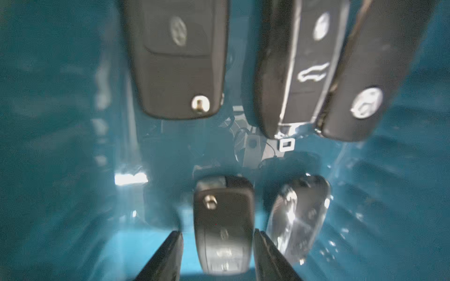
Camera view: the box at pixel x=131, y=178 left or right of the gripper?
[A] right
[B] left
B
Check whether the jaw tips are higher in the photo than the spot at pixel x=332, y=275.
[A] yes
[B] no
A
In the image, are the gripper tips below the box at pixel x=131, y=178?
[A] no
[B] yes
B
